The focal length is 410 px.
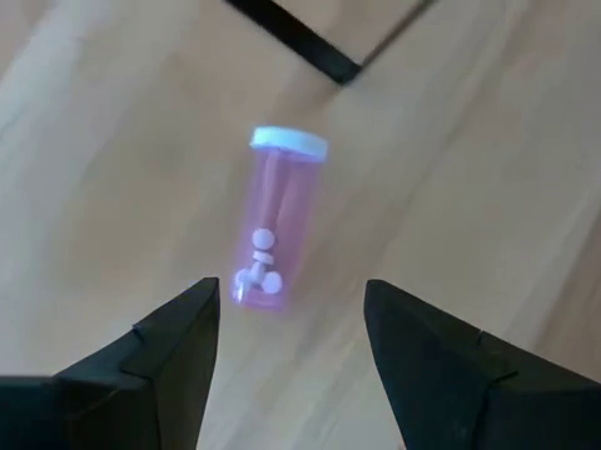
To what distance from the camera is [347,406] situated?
0.594 feet

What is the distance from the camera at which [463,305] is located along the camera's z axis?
0.188 meters

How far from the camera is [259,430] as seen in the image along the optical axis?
0.175 meters

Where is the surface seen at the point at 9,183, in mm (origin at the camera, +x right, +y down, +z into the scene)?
(-117, -17, 152)

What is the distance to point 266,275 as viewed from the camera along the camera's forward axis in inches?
6.24

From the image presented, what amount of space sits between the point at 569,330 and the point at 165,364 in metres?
0.201

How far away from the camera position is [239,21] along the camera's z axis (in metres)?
0.165

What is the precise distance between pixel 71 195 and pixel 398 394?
0.462 ft

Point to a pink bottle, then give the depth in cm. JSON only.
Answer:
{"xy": [278, 215], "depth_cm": 17.1}

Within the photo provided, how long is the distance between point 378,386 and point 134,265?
119mm

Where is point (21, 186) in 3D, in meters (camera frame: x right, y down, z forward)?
(-0.112, -0.015, 0.153)

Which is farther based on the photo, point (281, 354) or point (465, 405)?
point (281, 354)

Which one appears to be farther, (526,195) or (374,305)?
(526,195)

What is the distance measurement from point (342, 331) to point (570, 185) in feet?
0.402

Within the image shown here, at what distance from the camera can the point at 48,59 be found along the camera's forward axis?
0.499ft

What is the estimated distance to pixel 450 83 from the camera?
0.595 feet

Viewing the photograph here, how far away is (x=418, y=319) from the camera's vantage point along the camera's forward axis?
0.269 feet

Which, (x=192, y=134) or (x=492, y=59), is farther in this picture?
(x=492, y=59)
